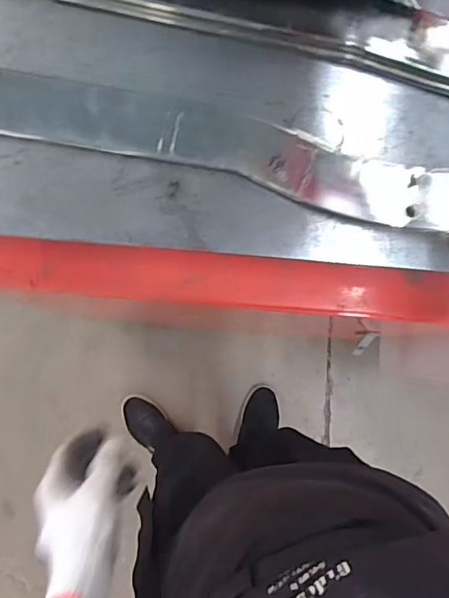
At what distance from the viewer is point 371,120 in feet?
1.582

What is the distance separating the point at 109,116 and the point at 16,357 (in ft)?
3.104

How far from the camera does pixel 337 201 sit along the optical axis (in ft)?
1.521

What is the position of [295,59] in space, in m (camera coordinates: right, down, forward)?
(0.068, -0.226, 0.479)

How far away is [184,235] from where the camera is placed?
46.6 cm

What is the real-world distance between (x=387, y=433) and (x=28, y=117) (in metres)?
1.193

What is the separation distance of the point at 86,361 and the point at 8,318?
0.220m

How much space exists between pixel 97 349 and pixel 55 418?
195 mm

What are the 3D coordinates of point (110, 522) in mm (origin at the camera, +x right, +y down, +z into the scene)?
(-96, 190, 420)

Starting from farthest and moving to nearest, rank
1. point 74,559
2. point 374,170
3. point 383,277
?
point 383,277 > point 374,170 > point 74,559

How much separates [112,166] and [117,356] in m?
0.886

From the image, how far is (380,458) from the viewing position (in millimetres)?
1324

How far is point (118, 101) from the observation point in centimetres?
46.2

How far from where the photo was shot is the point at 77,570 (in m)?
0.399

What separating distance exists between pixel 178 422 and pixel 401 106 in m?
1.006

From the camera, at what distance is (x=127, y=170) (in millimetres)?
466

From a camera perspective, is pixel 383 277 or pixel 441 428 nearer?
pixel 383 277

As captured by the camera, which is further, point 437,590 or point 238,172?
point 238,172

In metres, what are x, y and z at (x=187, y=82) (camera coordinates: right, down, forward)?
(-0.033, -0.198, 0.465)

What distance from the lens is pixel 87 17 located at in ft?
1.565

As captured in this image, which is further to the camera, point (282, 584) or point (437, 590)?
point (282, 584)

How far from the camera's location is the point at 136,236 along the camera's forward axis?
46.3 centimetres

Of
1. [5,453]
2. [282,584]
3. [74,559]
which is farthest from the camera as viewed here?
[5,453]
